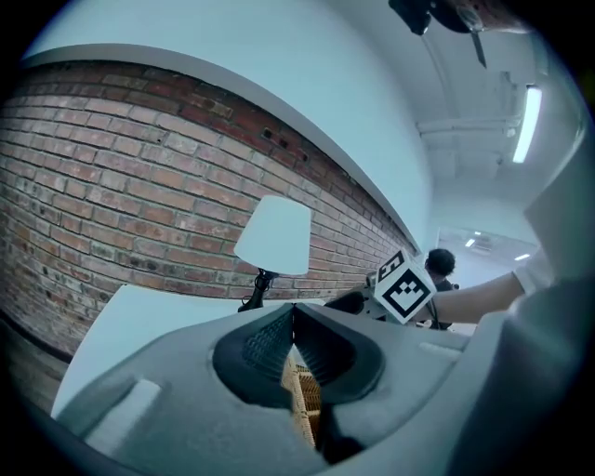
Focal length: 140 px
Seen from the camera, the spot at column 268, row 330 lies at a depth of 7.4 cm.
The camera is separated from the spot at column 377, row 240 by 112.9 cm.
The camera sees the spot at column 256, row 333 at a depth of 6.5 cm.
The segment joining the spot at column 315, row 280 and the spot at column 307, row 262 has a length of 44.3 cm.
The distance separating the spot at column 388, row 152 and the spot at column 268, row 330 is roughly 111.0 cm.
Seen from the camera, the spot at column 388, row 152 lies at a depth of 75.0 cm.
